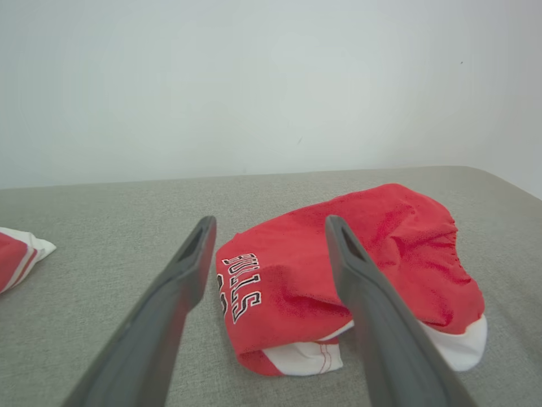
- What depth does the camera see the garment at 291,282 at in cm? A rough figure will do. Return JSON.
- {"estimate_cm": 18}
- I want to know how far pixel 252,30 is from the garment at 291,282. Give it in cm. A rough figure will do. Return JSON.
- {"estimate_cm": 44}
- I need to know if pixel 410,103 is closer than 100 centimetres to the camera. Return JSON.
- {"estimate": true}
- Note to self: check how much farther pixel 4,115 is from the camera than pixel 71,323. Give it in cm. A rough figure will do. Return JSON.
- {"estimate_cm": 22}
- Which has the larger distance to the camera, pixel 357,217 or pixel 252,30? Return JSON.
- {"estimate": "pixel 252,30"}
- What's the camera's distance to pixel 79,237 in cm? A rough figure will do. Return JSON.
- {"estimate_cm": 27}
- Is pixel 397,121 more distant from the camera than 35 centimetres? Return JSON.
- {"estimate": true}
